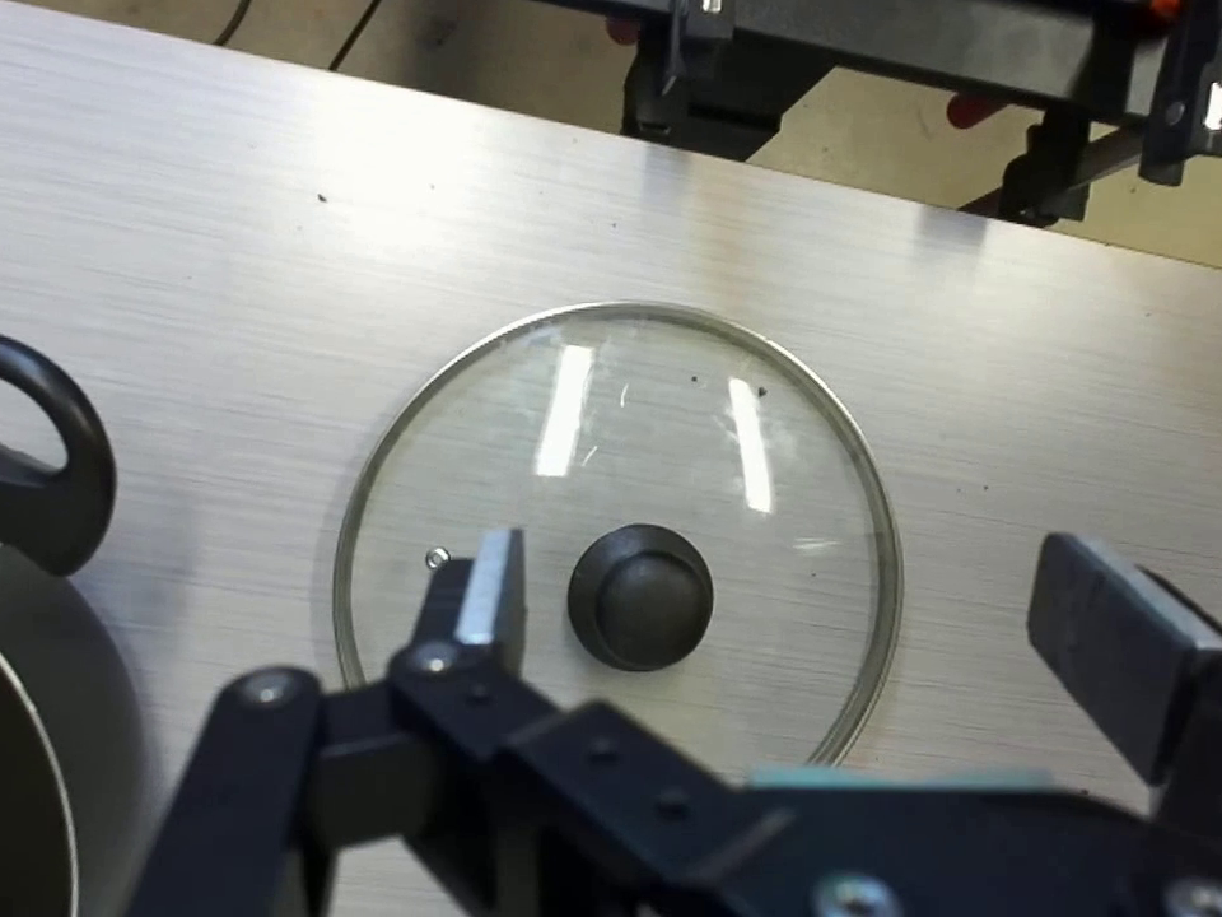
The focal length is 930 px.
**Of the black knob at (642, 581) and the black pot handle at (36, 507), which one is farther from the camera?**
The black knob.

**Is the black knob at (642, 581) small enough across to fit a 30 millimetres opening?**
Nope.

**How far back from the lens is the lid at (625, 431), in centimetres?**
41.4 centimetres.

